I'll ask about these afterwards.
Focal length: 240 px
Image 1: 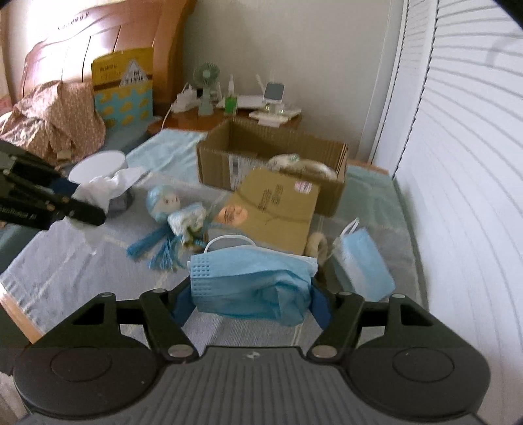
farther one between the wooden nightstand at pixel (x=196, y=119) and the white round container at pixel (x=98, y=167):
wooden nightstand
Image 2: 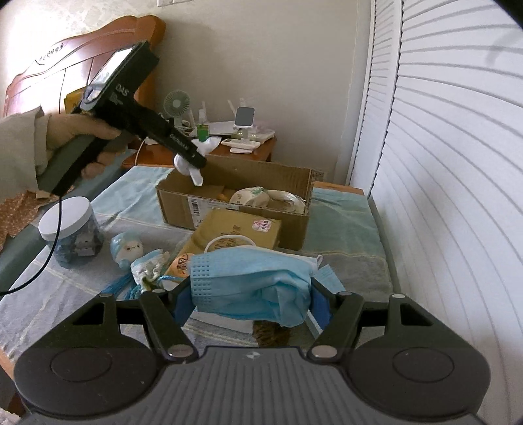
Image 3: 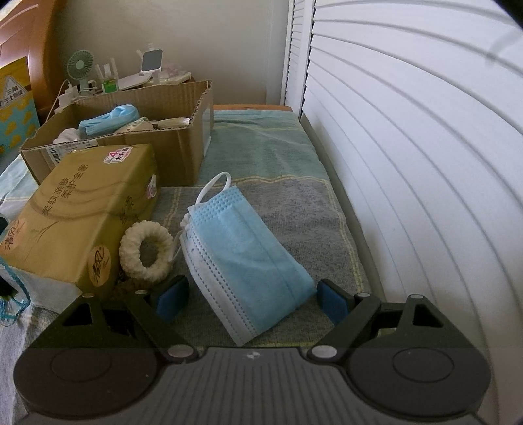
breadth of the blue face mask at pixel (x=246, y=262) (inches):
2.0
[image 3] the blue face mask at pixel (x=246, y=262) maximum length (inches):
3.4
